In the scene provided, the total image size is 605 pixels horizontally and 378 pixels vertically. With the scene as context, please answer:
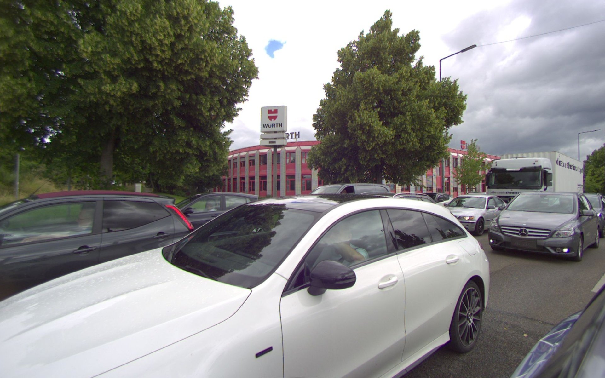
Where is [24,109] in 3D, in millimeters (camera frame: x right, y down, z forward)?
(-7444, -1991, 8505)

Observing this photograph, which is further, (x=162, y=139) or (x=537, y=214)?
(x=162, y=139)

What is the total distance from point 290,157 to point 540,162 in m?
28.2

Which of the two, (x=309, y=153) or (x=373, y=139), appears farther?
(x=309, y=153)

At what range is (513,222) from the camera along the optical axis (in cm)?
730

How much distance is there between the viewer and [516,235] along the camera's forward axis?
7.27 metres

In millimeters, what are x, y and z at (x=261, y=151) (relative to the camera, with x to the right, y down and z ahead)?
(-5032, -4484, 42287)

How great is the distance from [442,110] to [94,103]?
16.0 metres

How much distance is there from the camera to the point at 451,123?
18884mm

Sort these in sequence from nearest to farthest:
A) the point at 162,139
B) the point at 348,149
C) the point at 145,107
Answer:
the point at 145,107 < the point at 162,139 < the point at 348,149

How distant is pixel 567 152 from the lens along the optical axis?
17.4m

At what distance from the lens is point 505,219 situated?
769 centimetres

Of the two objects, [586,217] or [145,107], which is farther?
[145,107]

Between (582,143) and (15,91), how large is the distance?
63949 mm

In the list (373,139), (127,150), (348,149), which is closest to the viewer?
(127,150)

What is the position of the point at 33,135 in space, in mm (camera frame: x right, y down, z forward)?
(-8972, -1639, 10613)

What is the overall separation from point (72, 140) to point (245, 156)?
3222cm

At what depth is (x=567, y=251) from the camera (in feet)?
21.8

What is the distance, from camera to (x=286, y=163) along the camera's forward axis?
40.4m

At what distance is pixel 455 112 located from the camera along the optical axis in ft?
60.4

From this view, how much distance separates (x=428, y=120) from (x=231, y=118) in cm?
1020

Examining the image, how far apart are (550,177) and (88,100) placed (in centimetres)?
1923

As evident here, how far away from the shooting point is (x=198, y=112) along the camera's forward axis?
1057 cm
